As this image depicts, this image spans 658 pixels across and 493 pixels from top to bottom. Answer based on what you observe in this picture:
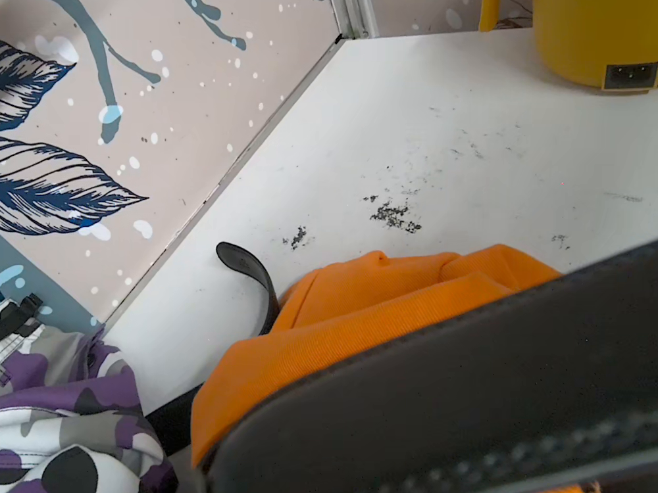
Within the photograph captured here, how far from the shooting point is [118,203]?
0.48 metres

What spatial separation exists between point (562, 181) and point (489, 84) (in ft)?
0.50

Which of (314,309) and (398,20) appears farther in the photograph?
(398,20)

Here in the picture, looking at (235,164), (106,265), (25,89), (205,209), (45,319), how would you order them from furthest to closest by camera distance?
(235,164)
(205,209)
(106,265)
(45,319)
(25,89)

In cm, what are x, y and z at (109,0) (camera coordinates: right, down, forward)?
(-22.9, -24.4, 42.1)

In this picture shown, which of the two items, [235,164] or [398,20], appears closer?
[235,164]

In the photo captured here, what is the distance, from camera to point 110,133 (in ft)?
1.49

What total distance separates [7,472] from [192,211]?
0.36m

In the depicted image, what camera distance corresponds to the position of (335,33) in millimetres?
723

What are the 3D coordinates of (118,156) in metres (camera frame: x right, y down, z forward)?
(-0.242, -0.098, 0.466)

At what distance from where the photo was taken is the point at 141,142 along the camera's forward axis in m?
0.49

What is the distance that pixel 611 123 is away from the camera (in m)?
0.44

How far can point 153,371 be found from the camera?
40.0 cm

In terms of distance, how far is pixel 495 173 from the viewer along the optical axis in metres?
0.44

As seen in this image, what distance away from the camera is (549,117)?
0.47 meters

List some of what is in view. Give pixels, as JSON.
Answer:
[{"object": "belt", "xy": [541, 398]}]

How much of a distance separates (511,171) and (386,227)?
11.1cm

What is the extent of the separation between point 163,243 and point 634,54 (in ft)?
1.58
